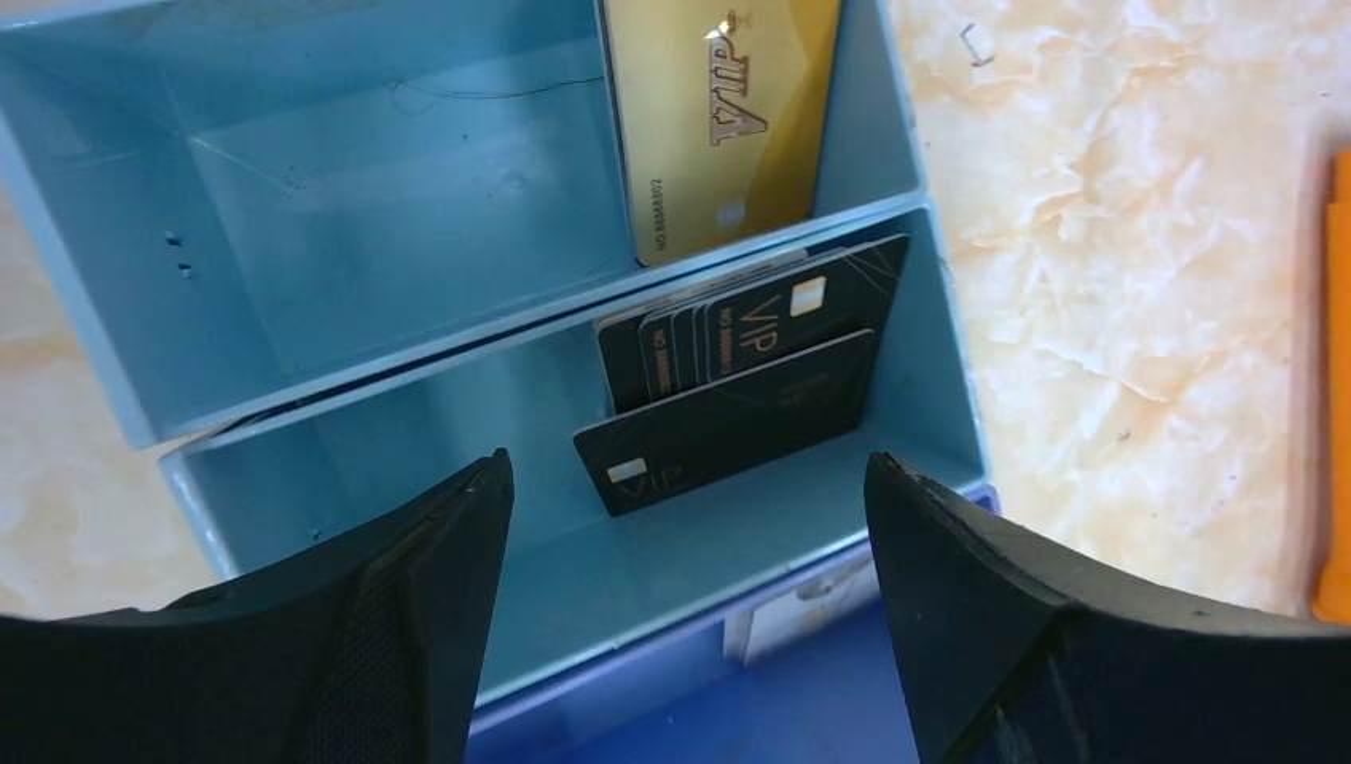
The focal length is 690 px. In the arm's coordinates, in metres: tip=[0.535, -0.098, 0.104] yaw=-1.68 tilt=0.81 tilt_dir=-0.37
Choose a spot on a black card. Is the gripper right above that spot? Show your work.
Black card: pixel (738, 422)
Spot straight below the gripper: (650, 440)
Error right in the picture ≈ 0.027 m
Error up in the picture ≈ 0.003 m
Picture right, in the arm's axes = (cos(yaw), sin(yaw)) = (cos(-1.68), sin(-1.68)) = (-0.109, -0.994)
Picture up, in the arm's axes = (-sin(yaw), cos(yaw)) = (0.994, -0.109)
Move = error right × picture right + error up × picture up = 0.027 × (-0.109, -0.994) + 0.003 × (0.994, -0.109) = (0.000, -0.027) m
Goal = tip + move = (0.535, -0.098) + (0.000, -0.027) = (0.535, -0.125) m
Length of the move = √(0.000² + (-0.027)²) = 0.027 m
Lined up (within 0.02 m)? 0.027 ≥ 0.02, so no
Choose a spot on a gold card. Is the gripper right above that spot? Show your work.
Gold card: pixel (719, 62)
Spot straight below the gripper: (650, 440)
Error right in the picture ≈ 0.013 m
Error up in the picture ≈ 0.093 m
Picture right, in the arm's axes = (cos(yaw), sin(yaw)) = (cos(-1.68), sin(-1.68)) = (-0.109, -0.994)
Picture up, in the arm's axes = (-sin(yaw), cos(yaw)) = (0.994, -0.109)
Move = error right × picture right + error up × picture up = 0.013 × (-0.109, -0.994) + 0.093 × (0.994, -0.109) = (0.091, -0.023) m
Goal = tip + move = (0.535, -0.098) + (0.091, -0.023) = (0.626, -0.121) m
Length of the move = √(0.091² + (-0.023)²) = 0.094 m
Lined up (within 0.02 m)? 0.094 ≥ 0.02, so no
